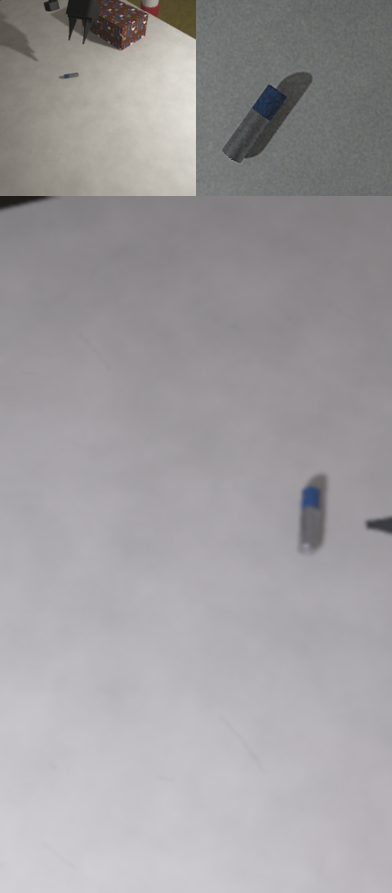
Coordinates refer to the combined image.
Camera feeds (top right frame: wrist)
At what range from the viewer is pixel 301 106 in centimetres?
21.6

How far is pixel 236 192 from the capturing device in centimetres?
21.3

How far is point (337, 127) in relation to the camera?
209 millimetres

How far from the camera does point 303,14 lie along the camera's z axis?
0.226 meters

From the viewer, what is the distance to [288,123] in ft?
0.706

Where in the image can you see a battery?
[253,124]
